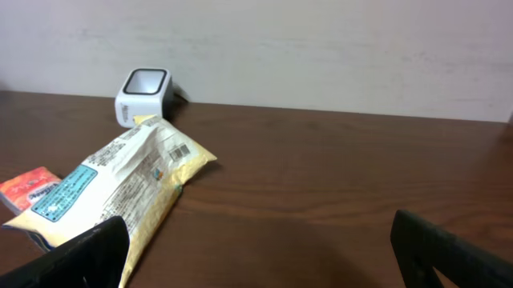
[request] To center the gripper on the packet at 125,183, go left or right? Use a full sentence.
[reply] In this image, the packet at 125,183 sits on the gripper's left.
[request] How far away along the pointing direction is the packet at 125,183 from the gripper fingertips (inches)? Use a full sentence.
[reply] The packet at 125,183 lies ahead of the gripper tips, along the gripper axis, by 6.2 inches.
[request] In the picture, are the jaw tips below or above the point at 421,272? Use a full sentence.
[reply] The jaw tips appear above the point at 421,272 in the picture.
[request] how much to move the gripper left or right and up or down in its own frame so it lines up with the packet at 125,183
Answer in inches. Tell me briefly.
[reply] You'd move 5.4 inches to the left and 3.2 inches down.
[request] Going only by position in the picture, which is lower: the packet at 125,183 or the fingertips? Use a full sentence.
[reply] In the picture, the fingertips appear lower than the packet at 125,183.
